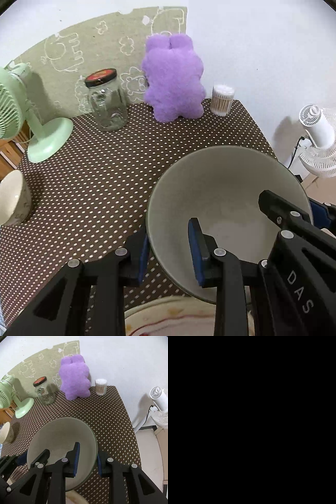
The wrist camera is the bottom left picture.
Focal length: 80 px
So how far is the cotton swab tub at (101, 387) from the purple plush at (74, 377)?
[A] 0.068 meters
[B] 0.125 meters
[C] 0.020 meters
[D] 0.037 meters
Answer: [B]
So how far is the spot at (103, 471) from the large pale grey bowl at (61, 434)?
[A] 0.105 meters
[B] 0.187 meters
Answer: [A]
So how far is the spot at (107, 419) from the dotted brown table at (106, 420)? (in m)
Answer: 0.004 meters
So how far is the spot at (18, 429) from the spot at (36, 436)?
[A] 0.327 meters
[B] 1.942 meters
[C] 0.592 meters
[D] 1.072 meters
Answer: [A]
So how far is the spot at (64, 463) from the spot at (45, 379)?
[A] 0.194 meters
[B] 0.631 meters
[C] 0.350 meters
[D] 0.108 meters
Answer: [C]
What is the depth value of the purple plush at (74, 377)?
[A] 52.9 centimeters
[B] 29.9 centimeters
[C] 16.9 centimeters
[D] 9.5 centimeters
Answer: [B]
